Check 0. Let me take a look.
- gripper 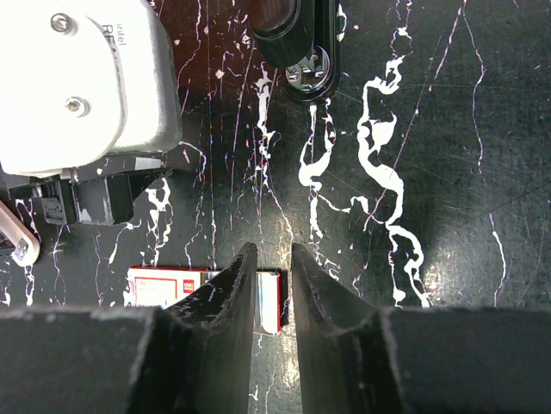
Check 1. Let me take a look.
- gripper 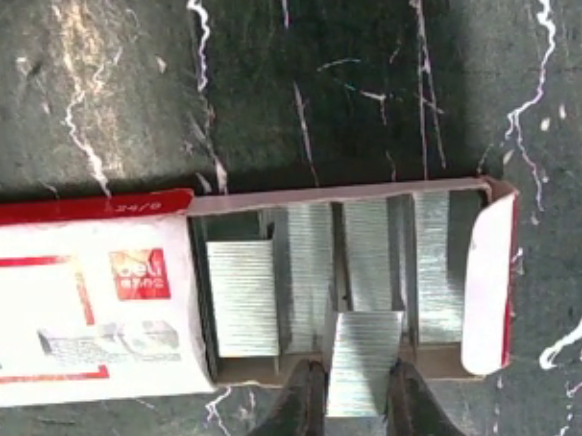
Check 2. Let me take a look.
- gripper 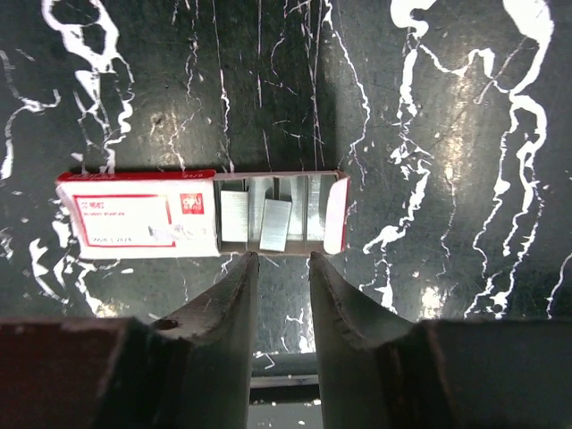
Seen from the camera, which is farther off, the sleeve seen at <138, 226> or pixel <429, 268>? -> Pixel <429, 268>
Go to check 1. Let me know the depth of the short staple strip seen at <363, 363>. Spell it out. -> Fourteen centimetres
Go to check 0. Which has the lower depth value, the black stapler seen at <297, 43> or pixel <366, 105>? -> The black stapler seen at <297, 43>
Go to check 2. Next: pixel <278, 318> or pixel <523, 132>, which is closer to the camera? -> Pixel <523, 132>
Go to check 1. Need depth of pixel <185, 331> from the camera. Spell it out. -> Fourteen centimetres
